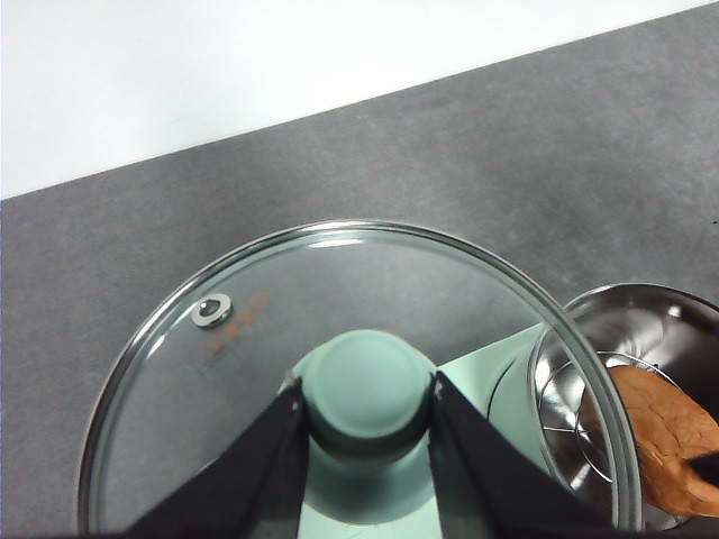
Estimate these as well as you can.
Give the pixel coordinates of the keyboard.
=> I don't see any keyboard in this image.
